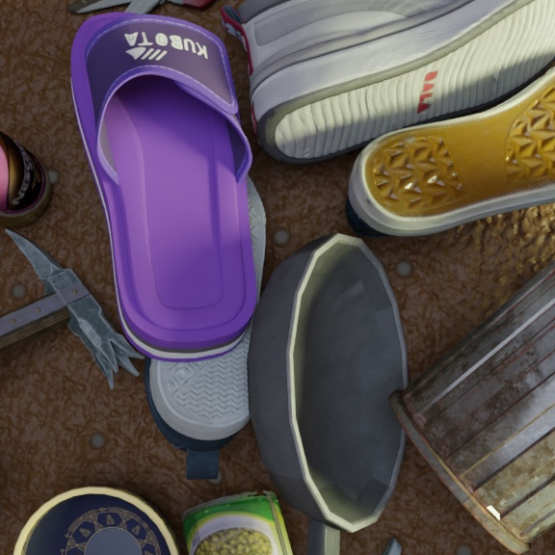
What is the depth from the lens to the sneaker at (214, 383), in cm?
59.5
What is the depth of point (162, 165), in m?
0.51
